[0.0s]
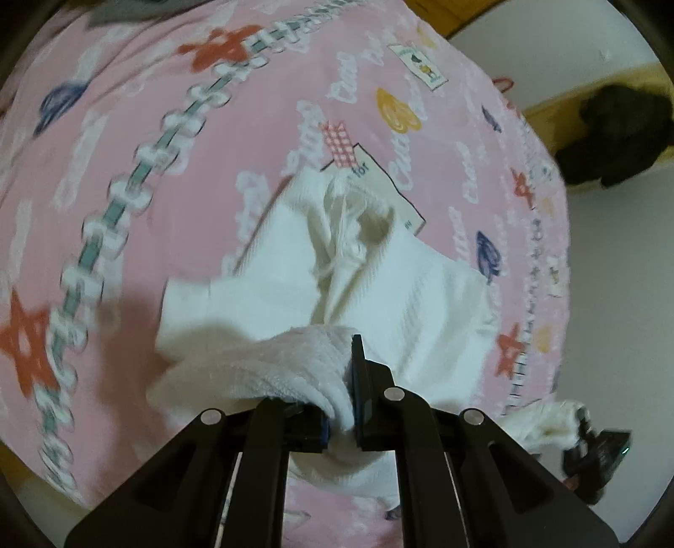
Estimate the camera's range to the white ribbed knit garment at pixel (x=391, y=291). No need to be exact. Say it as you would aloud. Thirty-eight centimetres.
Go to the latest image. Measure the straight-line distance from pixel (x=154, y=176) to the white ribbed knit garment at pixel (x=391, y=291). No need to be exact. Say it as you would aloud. Thirty-eight centimetres.
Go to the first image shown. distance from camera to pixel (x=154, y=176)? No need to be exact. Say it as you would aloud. Twenty-six centimetres.
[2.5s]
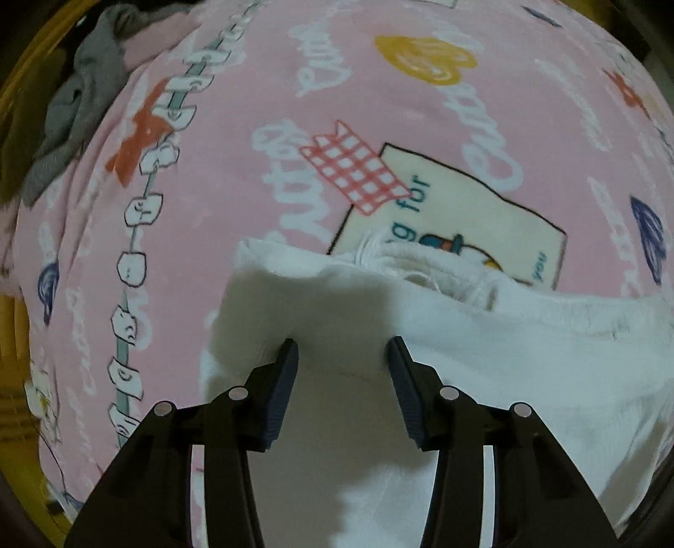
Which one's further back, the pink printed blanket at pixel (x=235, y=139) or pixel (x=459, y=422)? The pink printed blanket at pixel (x=235, y=139).
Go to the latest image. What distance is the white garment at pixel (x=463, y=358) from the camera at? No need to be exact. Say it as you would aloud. Fifteen centimetres.
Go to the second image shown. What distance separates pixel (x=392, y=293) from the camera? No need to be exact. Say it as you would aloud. Fifteen centimetres.
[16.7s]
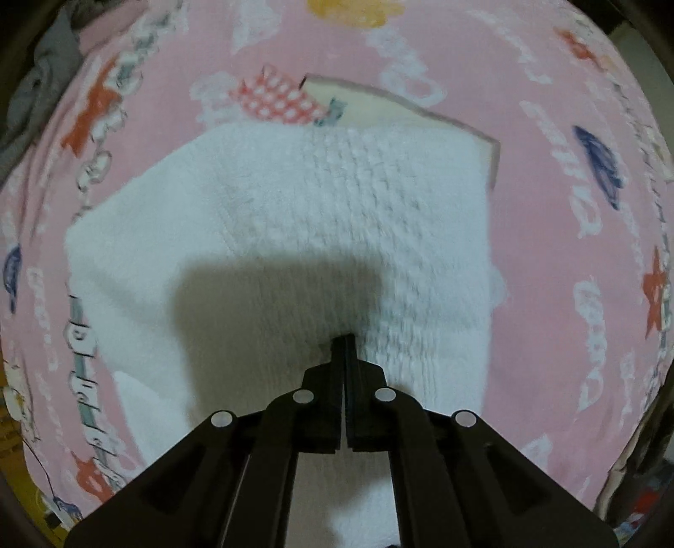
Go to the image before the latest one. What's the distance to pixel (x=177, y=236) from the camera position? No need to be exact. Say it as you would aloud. Twenty-two centimetres.
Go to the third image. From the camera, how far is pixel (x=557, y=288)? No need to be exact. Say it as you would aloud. Fourteen centimetres.
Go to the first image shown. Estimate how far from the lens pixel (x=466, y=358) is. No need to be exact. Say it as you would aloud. Forty-six centimetres.
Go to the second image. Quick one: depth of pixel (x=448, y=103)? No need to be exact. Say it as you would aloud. Twenty centimetres.
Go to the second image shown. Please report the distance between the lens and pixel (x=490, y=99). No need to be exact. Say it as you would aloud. Nineteen centimetres.
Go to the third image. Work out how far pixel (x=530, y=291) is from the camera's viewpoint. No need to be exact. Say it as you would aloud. Fourteen centimetres.
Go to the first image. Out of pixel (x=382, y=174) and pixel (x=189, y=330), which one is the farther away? Pixel (x=382, y=174).
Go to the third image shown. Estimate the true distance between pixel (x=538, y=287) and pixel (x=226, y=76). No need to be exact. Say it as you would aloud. Twenty-eight centimetres.
